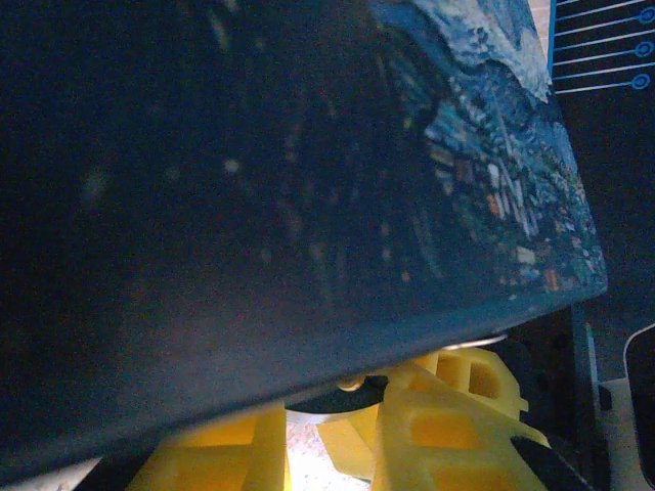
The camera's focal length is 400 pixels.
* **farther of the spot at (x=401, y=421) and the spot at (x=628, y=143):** The spot at (x=628, y=143).
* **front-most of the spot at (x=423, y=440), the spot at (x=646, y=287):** The spot at (x=423, y=440).
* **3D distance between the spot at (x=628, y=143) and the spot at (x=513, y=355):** 51.4 cm.
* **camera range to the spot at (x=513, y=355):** 13.4 cm.
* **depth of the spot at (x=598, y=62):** 50.5 cm.
